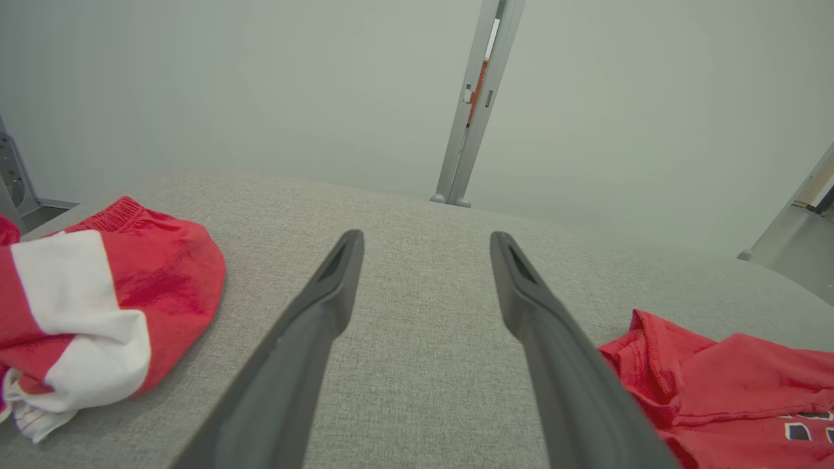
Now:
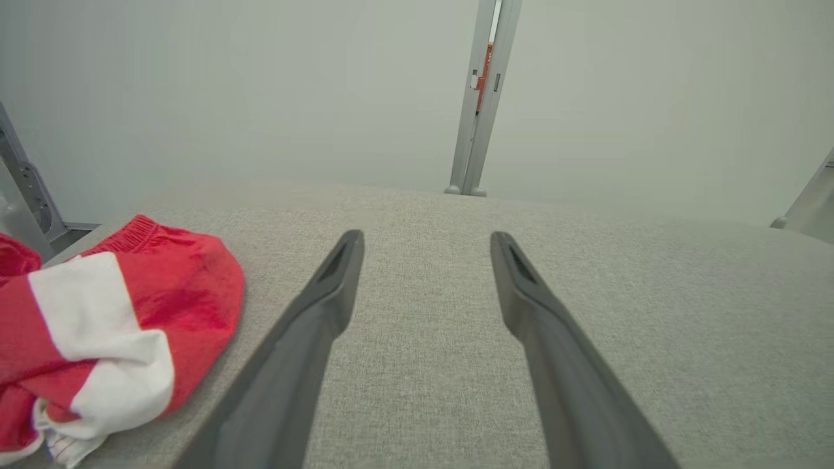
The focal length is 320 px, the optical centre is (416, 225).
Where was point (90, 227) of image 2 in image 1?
[66, 205]
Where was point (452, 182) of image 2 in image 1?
[438, 191]
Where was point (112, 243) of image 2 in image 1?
[96, 222]
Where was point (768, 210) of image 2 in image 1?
[736, 240]
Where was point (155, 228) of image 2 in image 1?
[140, 211]
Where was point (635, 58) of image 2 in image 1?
[621, 88]
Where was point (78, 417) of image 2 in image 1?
[51, 390]
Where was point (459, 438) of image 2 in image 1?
[424, 434]
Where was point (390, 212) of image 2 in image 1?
[375, 215]
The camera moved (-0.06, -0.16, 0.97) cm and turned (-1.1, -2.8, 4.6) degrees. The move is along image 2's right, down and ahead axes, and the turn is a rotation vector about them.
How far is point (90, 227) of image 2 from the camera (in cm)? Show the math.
Match in image 1: (66, 205)
Lens distortion: too large to triangulate
Depth ≈ 77.2 cm
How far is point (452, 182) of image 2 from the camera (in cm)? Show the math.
Match in image 1: (438, 191)
Lens distortion: small
Without the rotation = (438, 191) rotated by (1.1, 2.8, -4.6) degrees = (451, 182)
Parallax in x = 451 − 452 = -1 px, too small to triangulate
Depth ≈ 77.6 cm
